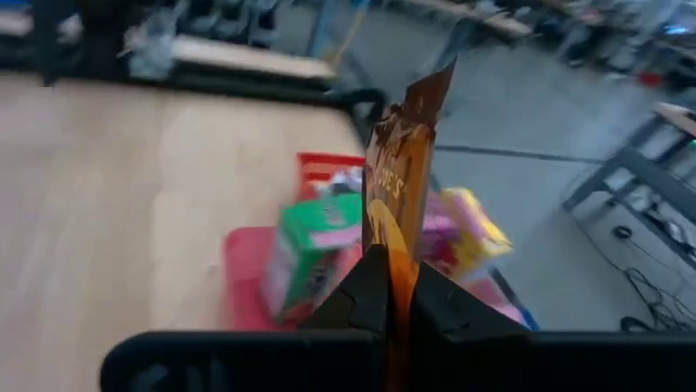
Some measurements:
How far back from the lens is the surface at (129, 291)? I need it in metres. 0.30 m.
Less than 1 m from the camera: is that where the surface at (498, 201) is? No.
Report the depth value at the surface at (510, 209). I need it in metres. 2.15 m.
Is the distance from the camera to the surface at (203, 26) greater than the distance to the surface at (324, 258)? Yes.
